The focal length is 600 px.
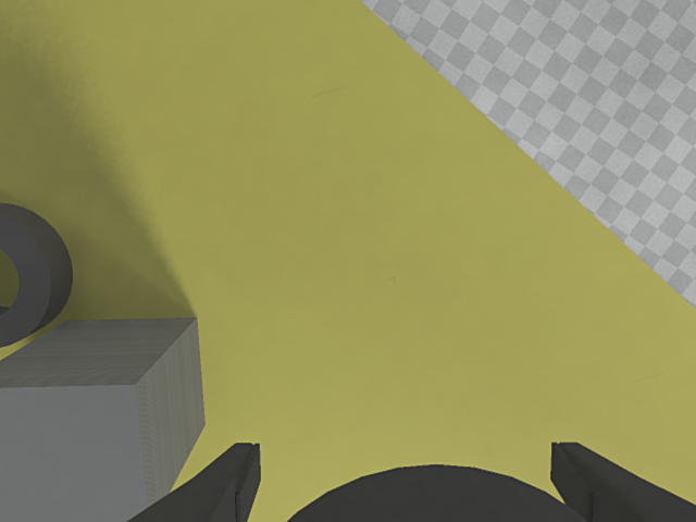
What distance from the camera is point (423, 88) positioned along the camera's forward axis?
0.238 meters

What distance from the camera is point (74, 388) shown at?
182 millimetres

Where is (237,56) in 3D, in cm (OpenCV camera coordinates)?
(-4.4, -8.1, 23.6)

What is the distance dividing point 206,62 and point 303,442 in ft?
0.543

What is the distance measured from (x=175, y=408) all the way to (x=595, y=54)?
211mm

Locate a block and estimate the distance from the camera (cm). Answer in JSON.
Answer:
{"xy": [98, 419], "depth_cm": 18.4}

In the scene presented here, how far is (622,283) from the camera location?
252 mm

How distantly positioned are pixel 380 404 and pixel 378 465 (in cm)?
2.9

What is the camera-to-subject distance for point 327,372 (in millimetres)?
260

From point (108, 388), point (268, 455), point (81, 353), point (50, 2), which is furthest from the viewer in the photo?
point (268, 455)

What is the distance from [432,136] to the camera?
0.242m

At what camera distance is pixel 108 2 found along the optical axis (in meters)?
0.233

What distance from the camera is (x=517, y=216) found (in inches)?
9.74

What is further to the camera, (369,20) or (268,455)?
(268,455)

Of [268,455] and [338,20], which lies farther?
[268,455]

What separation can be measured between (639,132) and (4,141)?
0.257m

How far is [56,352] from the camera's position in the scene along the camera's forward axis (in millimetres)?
214

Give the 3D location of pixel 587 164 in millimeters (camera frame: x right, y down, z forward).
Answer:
(98, -39, 244)
